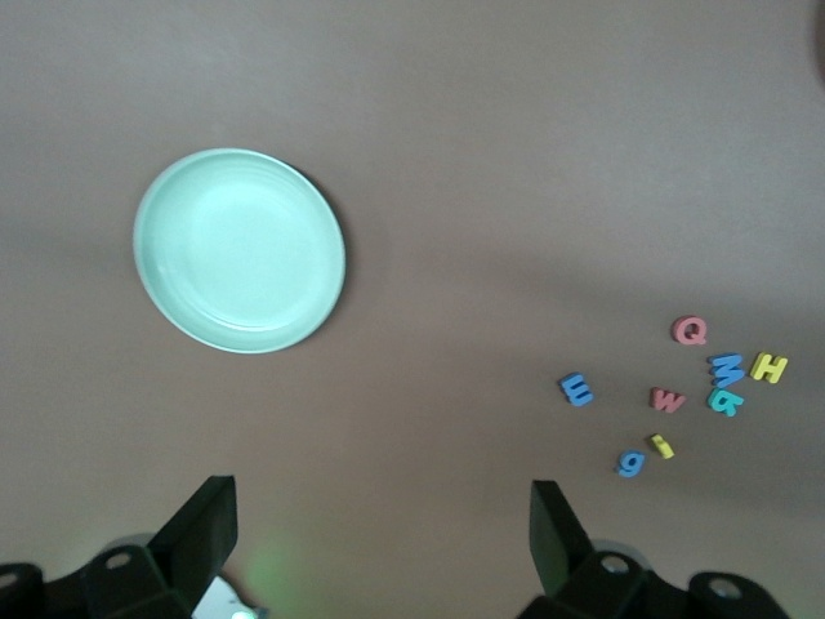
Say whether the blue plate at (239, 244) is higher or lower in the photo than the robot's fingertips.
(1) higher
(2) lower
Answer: 1
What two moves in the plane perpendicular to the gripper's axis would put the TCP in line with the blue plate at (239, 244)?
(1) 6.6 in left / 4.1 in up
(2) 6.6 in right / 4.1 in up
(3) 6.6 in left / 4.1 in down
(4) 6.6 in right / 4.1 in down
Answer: 1
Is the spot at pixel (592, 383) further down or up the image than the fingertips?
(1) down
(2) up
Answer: 2
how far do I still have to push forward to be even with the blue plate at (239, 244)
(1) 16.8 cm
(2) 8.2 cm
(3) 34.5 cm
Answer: 3
